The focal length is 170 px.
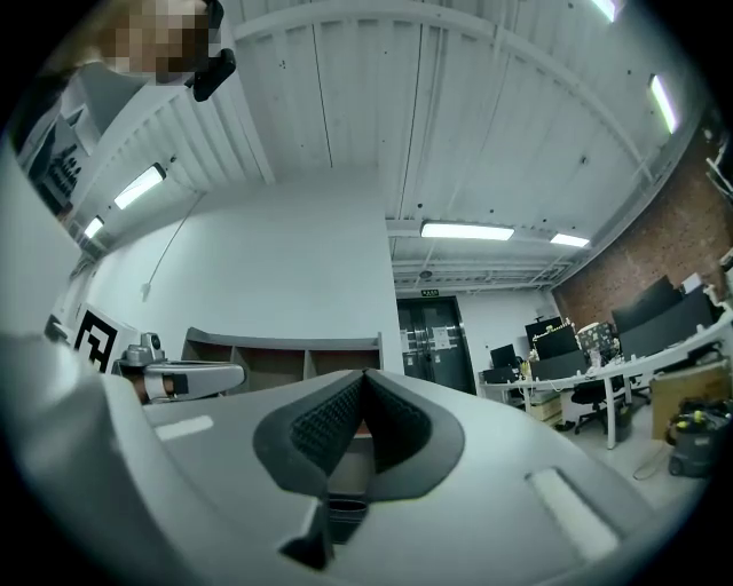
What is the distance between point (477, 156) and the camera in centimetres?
128.4

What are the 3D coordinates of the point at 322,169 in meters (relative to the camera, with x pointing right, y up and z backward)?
(-0.422, 1.110, -1.408)

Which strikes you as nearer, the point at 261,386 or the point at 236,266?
the point at 261,386

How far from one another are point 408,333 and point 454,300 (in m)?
1.25

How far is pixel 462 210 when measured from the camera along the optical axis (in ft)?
6.17

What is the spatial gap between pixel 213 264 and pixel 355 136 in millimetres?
1492

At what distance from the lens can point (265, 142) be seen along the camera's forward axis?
105.3cm

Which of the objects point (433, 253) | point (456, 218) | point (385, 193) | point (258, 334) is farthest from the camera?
point (433, 253)

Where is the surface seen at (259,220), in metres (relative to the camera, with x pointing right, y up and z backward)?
(-0.789, 0.497, -1.096)

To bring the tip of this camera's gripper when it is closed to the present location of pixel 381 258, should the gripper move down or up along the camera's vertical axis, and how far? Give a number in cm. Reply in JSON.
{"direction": "up", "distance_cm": 21.4}

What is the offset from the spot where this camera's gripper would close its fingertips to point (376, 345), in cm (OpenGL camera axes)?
(4.2, -17.8, -57.5)

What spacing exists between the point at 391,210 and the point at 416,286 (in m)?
1.78

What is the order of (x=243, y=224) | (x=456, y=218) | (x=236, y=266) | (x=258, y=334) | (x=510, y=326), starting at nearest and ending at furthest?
(x=258, y=334) → (x=236, y=266) → (x=243, y=224) → (x=456, y=218) → (x=510, y=326)

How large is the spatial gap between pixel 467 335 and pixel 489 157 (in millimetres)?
3030

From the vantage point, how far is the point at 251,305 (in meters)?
0.79

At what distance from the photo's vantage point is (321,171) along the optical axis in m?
1.40

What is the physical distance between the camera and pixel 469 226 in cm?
157.0

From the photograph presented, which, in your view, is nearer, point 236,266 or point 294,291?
point 294,291

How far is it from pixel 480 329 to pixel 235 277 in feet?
12.95

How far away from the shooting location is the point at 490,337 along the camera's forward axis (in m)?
3.03

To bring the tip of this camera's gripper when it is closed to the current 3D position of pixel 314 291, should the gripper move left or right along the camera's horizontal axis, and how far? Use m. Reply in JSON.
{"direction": "left", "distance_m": 0.251}

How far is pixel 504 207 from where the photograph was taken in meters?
1.79

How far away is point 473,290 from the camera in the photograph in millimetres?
3482

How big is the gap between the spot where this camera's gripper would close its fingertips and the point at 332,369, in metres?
0.61

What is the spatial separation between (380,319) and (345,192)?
99.7cm

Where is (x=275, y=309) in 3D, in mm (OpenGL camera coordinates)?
(-445, -103, -776)

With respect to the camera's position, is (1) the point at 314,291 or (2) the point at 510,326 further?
(2) the point at 510,326
